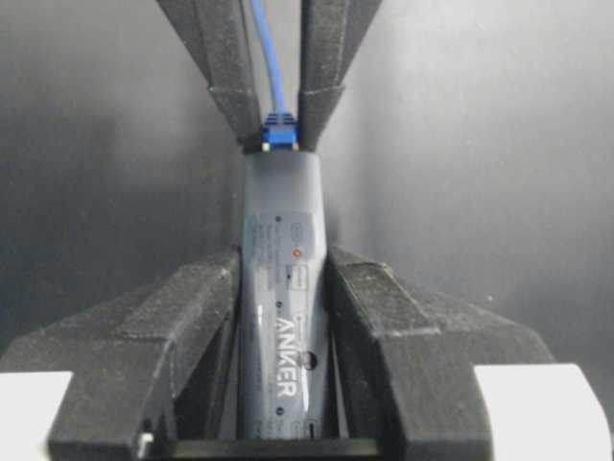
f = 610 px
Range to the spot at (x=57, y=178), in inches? The camera is 7.0 in from the spot at (x=57, y=178).
